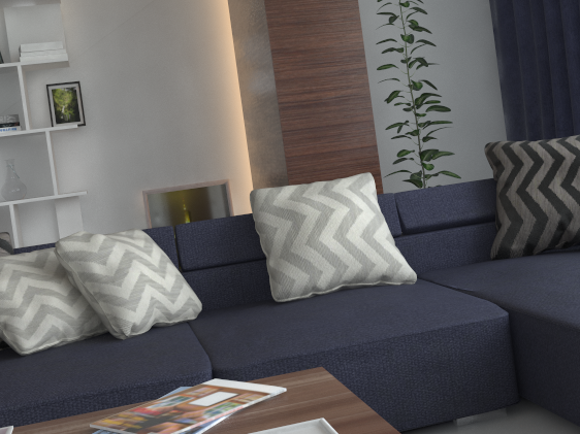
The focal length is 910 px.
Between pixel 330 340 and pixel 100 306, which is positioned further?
pixel 100 306

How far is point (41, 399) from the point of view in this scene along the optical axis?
88.9 inches

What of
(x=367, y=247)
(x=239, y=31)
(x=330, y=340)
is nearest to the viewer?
(x=330, y=340)

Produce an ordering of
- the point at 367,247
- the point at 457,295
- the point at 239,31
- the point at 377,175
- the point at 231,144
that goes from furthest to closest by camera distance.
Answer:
1. the point at 231,144
2. the point at 239,31
3. the point at 377,175
4. the point at 367,247
5. the point at 457,295

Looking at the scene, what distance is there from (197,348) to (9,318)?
0.58m

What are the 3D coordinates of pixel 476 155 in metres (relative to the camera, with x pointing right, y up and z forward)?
(1.15, 0.38, 5.57)

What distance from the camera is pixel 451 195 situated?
3.47 meters

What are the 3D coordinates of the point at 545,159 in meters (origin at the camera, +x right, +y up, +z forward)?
(0.95, 0.21, 3.32)

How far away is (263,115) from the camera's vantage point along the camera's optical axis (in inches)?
183

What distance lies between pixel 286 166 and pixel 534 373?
203 cm

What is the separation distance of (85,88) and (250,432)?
154 inches

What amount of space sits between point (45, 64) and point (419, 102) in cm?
202

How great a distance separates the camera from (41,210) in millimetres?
5182

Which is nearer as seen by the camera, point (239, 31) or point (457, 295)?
point (457, 295)

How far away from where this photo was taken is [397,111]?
215 inches

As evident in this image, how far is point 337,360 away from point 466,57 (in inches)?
140

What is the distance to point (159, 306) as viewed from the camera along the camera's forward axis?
2897 mm

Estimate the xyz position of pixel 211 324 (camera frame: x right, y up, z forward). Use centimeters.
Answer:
(-25, -34, 291)

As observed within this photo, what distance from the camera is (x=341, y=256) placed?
3.03 m

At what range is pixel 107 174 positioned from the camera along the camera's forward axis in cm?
525

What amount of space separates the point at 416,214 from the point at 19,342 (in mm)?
1488

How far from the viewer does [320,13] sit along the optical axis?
4269 millimetres

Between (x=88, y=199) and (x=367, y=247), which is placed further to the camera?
(x=88, y=199)
